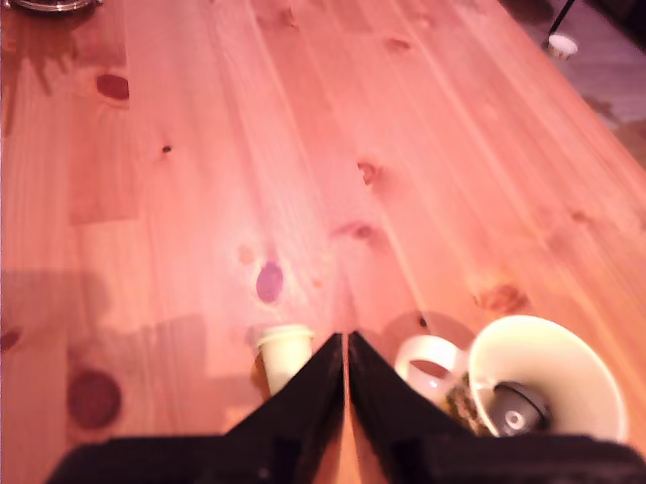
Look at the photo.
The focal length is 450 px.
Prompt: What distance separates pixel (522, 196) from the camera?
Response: 42.9 cm.

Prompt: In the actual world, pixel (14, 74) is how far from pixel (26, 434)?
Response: approx 31.6 cm

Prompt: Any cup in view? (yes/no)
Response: Yes

